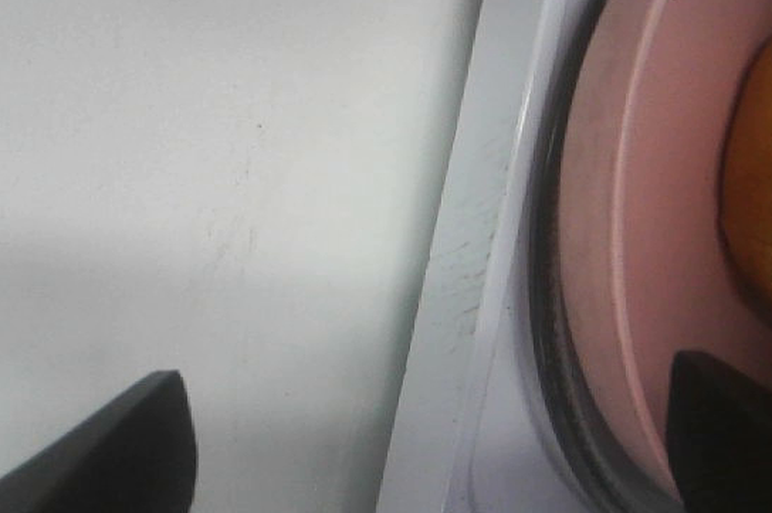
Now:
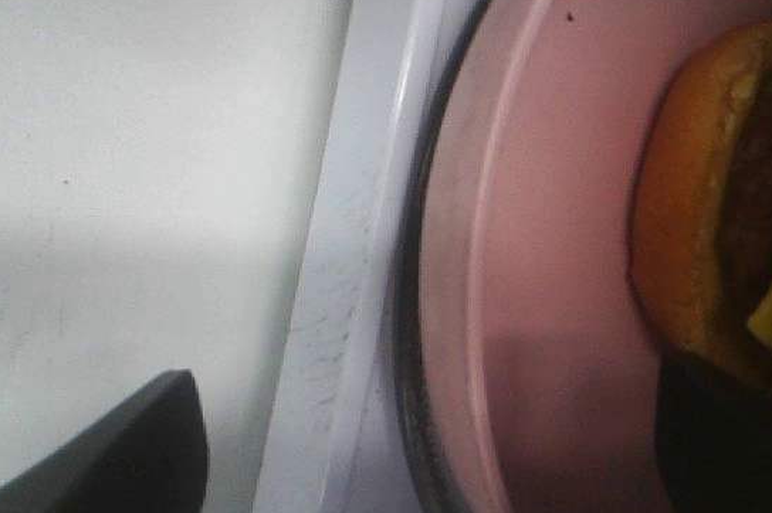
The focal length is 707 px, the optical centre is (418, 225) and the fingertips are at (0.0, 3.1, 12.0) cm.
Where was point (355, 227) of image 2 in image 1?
[494, 167]
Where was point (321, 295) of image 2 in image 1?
[461, 226]
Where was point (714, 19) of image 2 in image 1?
out of view
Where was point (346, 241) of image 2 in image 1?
[486, 179]
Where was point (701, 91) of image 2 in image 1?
out of view
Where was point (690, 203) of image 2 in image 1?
out of view
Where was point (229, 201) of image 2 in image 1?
[377, 152]
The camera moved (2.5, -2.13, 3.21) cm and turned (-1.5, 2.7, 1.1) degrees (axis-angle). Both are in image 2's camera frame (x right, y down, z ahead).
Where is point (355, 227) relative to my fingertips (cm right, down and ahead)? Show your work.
Same point in image 1: (494, 167)
Lens distortion: small
Corrected for the turn = (494, 167) rotated by (1.5, -2.7, -1.1) degrees = (459, 147)
Shift in x = 459 − 355 = 104 px
Pixels from centre = 459 − 418 = 41 px
Depth = (focal length × move right − pixels from centre × move ahead) ÷ shift = (707 × 2.5 − 41 × 3.21) ÷ 104 = (1767.5 − 131.61) ÷ 104 = 1635.89 ÷ 104 = 15.7 cm
Right of the camera = (x − centre x) × depth ÷ focal length = (355 − 418) × 15.7 ÷ 707 = -1.4 cm
Down from the camera = (y − centre y) × depth ÷ focal length = (227 − 225) × 15.7 ÷ 707 = 0.0 cm
Offset = (right, down, depth) − fingertips = (-1.4, 0.0, 15.7) − (0.0, 3.1, 12.0) = (-1.4, -3.1, 3.7) cm
Would the fingertips close on that exact spot? no
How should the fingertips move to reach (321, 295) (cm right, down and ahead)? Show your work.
Same point in image 1: (461, 226)
Lens distortion: small
Corrected for the turn = (461, 226) rotated by (1.5, -2.7, -1.1) degrees = (427, 207)
Shift in x = 427 − 321 = 106 px
Pixels from centre = 427 − 418 = 9 px
Depth = (focal length × move right − pixels from centre × move ahead) ÷ shift = (707 × 2.5 − 9 × 3.21) ÷ 106 = (1767.5 − 28.89) ÷ 106 = 1738.61 ÷ 106 = 16.4 cm
Right of the camera = (x − centre x) × depth ÷ focal length = (321 − 418) × 16.4 ÷ 707 = -2.3 cm
Down from the camera = (y − centre y) × depth ÷ focal length = (295 − 225) × 16.4 ÷ 707 = 1.6 cm
Offset = (right, down, depth) − fingertips = (-2.3, 1.6, 16.4) − (0.0, 3.1, 12.0) = (-2.3, -1.5, 4.4) cm
Would the fingertips close on that exact spot? no
